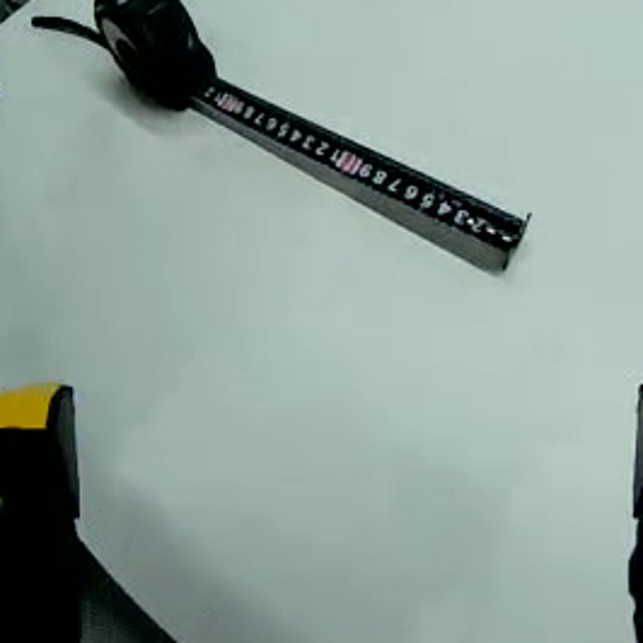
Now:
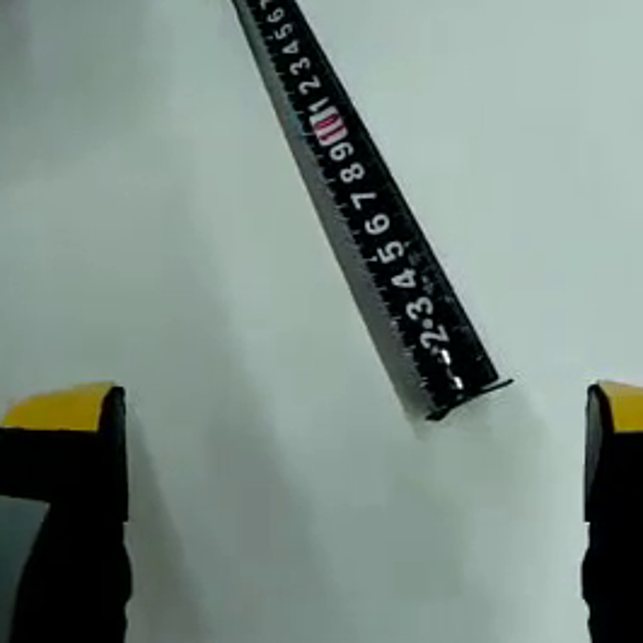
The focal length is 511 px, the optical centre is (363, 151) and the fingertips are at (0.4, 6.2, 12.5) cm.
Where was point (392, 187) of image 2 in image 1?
[407, 169]
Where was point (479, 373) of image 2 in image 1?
[513, 225]
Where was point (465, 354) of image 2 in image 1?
[499, 222]
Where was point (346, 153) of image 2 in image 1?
[369, 169]
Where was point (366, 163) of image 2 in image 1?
[386, 168]
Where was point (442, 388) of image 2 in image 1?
[502, 243]
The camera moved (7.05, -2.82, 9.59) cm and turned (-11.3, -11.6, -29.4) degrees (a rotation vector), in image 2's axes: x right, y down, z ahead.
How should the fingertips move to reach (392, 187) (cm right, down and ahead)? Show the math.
Match in image 1: (407, 169)
Lens distortion: small
Without the rotation = (407, 169) rotated by (11.3, 11.6, 29.4) degrees = (522, 118)
Shift in x = 522 − 392 = 130 px
Pixels from centre = 522 − 363 = 159 px
Depth = (focal length × move right − pixels from centre × move ahead) / shift = (511 × 7.05 − 159 × 9.59) / 130 = (3602.55 − 1524.81) / 130 = 2077.74 / 130 = 16.0 cm
Right of the camera = (x − centre x) × depth / focal length = (392 − 363) × 16.0 / 511 = 0.9 cm
Down from the camera = (y − centre y) × depth / focal length = (187 − 151) × 16.0 / 511 = 1.1 cm
Offset = (right, down, depth) − fingertips = (0.9, 1.1, 16.0) − (0.4, 6.2, 12.5) = (0.5, -5.1, 3.5) cm
Between the fingers? no
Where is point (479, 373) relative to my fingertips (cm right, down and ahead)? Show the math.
Match in image 1: (513, 225)
Lens distortion: significant, but it mostly cancels in the depth
Without the rotation = (513, 225) rotated by (11.3, 11.6, 29.4) degrees = (590, 224)
Shift in y = 224 − 373 = -149 px
Pixels from centre = 224 − 151 = 73 px
Depth = (focal length × move down − pixels from centre × move ahead) / shift = (511 × (-2.82) − 73 × 9.59) / (-149) = (-1441.02 − 700.07) / (-149) = -2141.09 / (-149) = 14.4 cm
Right of the camera ≈ 3.6 cm
Down from the camera ≈ 6.8 cm
Offset = (right, down, depth) − fingertips = (3.6, 6.8, 14.4) − (0.4, 6.2, 12.5) = (3.2, 0.6, 1.9) cm
Between the fingers? no
